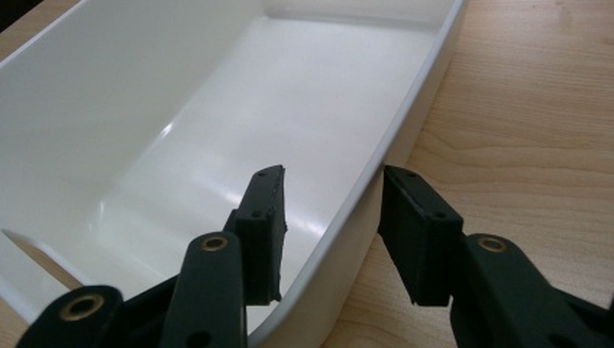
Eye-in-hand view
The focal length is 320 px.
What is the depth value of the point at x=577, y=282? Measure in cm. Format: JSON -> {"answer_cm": 13}
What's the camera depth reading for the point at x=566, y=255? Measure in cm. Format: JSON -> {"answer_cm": 14}
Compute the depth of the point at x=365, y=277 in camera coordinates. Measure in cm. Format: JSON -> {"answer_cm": 15}
